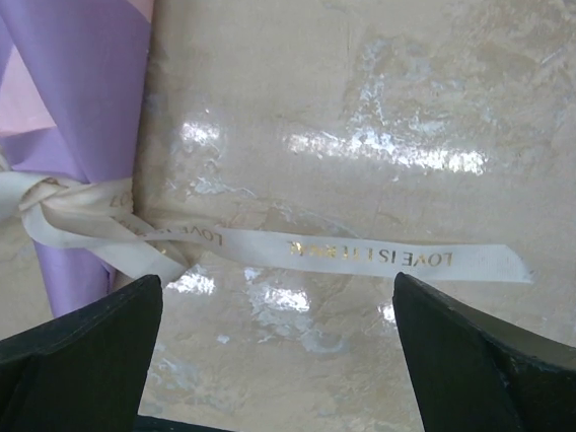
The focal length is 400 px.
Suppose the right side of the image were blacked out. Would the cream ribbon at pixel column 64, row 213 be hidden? No
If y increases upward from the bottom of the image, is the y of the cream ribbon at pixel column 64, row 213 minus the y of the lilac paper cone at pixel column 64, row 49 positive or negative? Negative
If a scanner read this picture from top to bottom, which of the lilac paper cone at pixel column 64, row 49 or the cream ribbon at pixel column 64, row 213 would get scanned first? The lilac paper cone
